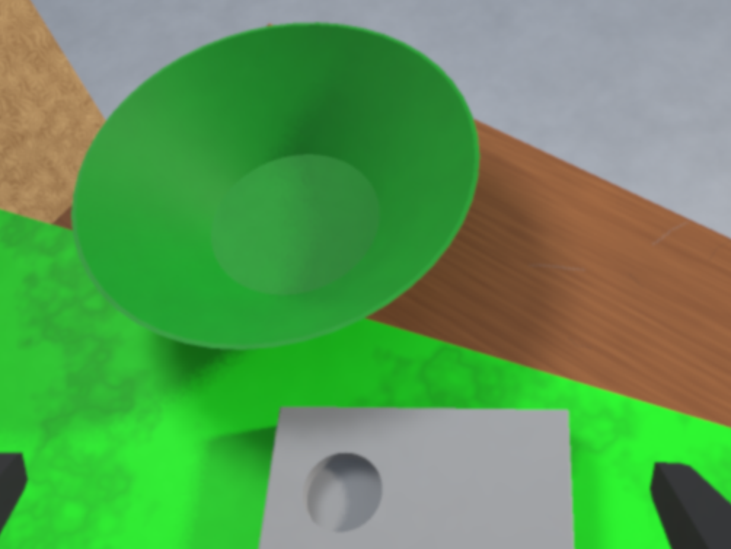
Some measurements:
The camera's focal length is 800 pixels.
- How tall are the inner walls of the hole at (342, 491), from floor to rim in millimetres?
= 6
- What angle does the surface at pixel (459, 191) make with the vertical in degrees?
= 46
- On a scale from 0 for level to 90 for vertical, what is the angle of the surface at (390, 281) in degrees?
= 43
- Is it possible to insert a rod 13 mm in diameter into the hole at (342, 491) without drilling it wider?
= yes
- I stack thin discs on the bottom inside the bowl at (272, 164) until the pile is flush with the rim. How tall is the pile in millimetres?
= 34
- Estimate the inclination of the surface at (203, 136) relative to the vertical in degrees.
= 49
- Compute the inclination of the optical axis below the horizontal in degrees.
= 56
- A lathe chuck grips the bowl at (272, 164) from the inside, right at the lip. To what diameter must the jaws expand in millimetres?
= 145
